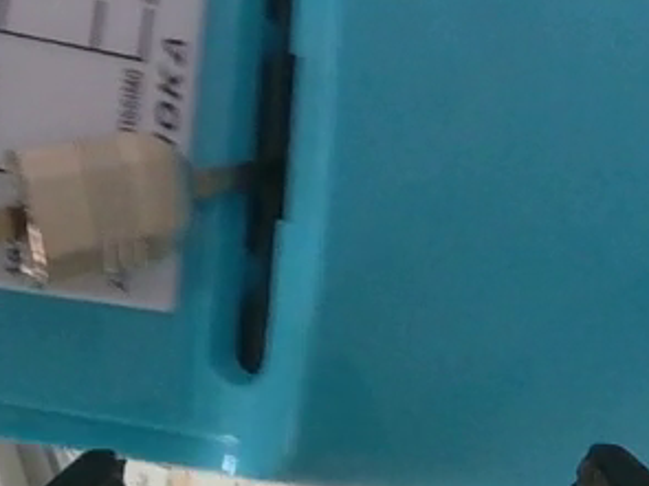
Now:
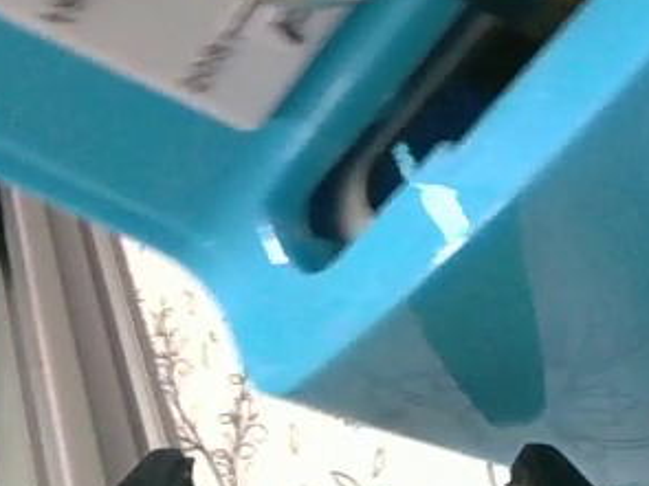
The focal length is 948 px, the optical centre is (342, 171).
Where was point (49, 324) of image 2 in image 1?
out of view
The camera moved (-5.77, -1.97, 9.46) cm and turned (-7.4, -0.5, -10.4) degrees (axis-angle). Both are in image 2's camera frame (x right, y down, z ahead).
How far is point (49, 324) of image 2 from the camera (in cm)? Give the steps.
Match in image 1: out of view, so can't triangulate
Estimated depth ≈ 27.0 cm
